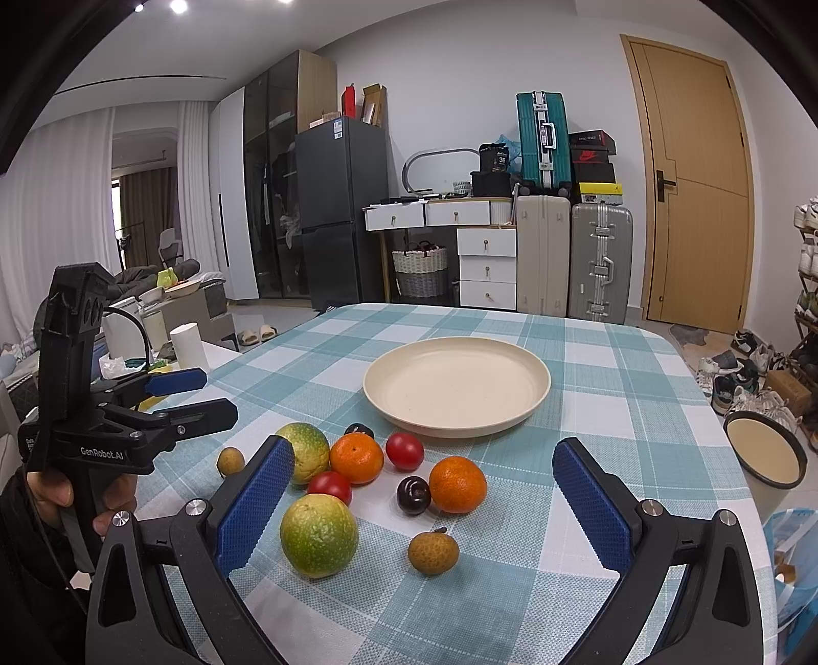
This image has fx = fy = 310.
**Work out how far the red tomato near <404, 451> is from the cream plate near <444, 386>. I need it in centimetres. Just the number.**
13.5

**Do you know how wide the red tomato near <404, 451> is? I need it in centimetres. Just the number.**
3.4

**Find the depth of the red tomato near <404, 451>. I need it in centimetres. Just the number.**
24.0

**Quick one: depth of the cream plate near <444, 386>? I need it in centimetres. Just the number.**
36.4

